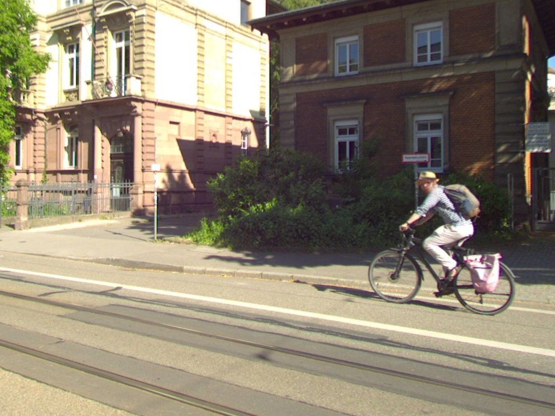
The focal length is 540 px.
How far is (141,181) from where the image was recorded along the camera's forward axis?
21927 millimetres

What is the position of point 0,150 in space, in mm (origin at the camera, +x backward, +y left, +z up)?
(-20527, 11265, 2222)

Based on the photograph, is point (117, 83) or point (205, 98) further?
point (205, 98)

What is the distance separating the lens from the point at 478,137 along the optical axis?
1683 cm

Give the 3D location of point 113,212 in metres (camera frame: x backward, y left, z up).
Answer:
(-23.24, 7.27, -0.25)

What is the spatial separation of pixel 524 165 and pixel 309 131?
6.58m

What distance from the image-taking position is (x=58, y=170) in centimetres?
2466

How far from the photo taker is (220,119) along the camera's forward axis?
26770 mm

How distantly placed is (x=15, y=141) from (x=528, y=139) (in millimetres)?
21131

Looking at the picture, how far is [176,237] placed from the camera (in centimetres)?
1676

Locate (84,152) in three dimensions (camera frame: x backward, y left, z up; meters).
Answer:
(-23.82, 8.87, 2.47)

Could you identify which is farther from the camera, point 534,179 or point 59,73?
point 59,73

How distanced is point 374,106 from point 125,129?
10415 mm

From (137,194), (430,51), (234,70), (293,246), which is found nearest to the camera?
(293,246)

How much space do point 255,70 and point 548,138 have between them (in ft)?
56.4

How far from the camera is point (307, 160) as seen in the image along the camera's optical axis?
16253 mm

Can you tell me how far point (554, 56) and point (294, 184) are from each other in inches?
609

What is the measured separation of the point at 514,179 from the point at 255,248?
322 inches

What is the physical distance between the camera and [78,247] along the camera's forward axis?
47.0ft

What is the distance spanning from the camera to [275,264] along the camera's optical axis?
11686 mm

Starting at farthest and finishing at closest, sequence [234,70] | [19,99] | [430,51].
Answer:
[234,70] > [19,99] > [430,51]

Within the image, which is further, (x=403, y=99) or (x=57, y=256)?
(x=403, y=99)

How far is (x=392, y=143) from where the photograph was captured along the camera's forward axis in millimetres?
17939
